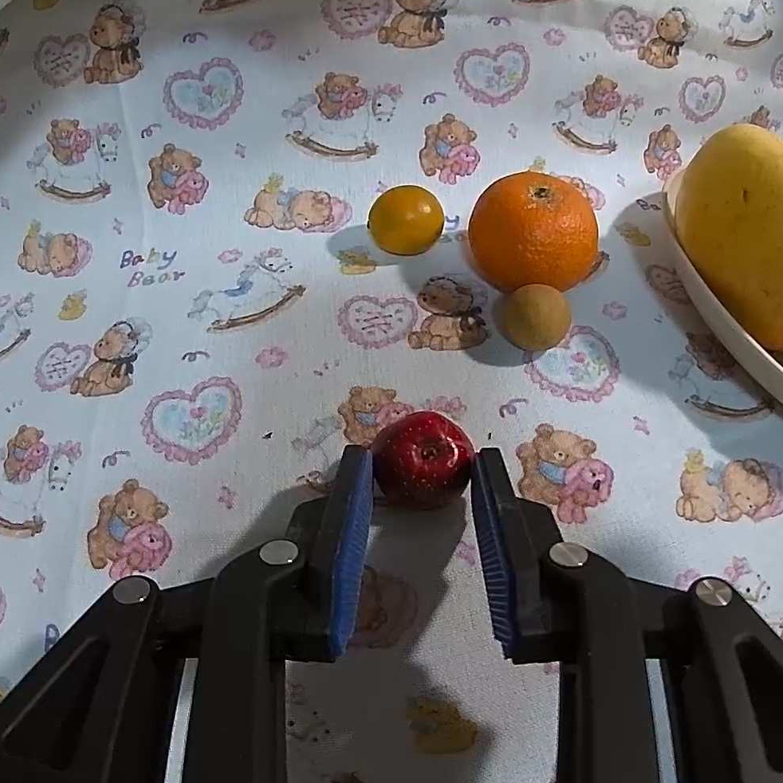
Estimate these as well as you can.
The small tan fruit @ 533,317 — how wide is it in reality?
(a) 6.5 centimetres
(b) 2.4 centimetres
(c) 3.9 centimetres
b

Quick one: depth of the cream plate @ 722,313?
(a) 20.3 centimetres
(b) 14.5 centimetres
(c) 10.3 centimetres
b

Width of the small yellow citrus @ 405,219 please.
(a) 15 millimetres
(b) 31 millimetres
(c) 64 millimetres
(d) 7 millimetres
b

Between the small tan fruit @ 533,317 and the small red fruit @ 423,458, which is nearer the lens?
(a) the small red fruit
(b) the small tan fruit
a

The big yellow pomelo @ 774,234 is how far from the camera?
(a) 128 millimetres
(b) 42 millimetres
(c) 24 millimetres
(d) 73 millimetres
a

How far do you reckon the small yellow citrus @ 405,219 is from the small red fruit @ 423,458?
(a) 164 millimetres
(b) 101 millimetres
b

